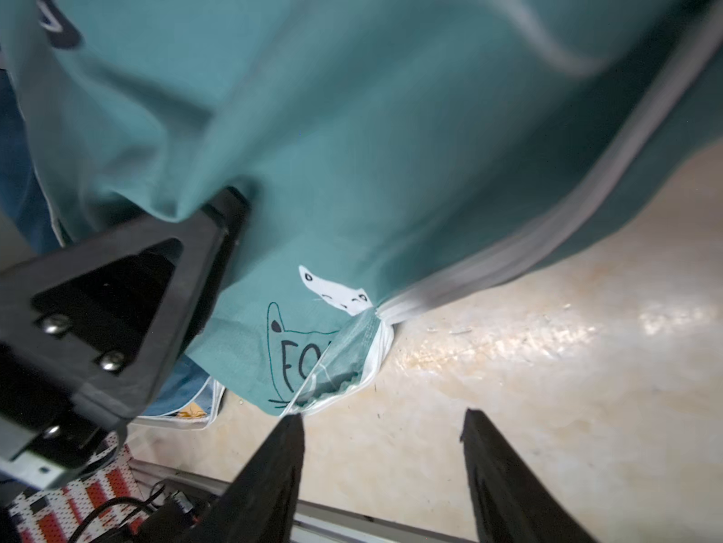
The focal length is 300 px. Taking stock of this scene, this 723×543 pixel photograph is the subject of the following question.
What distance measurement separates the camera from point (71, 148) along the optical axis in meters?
0.157

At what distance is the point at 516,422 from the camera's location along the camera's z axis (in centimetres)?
16.5

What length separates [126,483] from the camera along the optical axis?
67.3cm

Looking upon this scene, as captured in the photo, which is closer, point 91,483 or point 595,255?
point 595,255

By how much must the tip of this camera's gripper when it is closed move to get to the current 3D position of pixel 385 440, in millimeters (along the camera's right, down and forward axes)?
(13, 66, 129)

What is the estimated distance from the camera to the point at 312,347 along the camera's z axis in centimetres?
21.5

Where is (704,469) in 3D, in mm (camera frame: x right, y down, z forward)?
(145, 78, 122)

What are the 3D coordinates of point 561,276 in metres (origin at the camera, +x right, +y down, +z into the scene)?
(0.093, 0.002, 0.137)

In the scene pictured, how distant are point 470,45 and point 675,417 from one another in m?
0.162

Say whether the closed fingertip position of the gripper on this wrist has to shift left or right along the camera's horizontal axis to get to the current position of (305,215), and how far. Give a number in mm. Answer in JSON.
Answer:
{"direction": "left", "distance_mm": 30}

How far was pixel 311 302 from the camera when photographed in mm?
191

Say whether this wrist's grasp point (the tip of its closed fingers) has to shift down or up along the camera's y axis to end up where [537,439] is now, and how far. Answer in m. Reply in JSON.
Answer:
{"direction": "down", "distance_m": 0.034}

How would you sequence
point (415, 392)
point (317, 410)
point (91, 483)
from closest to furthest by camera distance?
point (415, 392), point (317, 410), point (91, 483)

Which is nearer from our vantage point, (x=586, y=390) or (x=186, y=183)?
(x=186, y=183)

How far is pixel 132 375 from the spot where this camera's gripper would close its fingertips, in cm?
10.1

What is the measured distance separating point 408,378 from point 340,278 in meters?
0.082

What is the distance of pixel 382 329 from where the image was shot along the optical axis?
18.9 cm

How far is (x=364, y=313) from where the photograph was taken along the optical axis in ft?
0.603

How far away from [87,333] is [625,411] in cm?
23.0

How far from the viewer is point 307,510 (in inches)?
12.04

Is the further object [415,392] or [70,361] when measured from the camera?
[415,392]

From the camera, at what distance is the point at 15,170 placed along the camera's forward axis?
266mm

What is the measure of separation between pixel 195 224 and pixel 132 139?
0.167 feet

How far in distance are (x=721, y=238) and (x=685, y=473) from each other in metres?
0.096

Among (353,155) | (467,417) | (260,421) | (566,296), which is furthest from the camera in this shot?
(260,421)

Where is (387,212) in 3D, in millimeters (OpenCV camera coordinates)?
(11, -23, 127)

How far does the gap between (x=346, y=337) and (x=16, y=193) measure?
0.976 feet
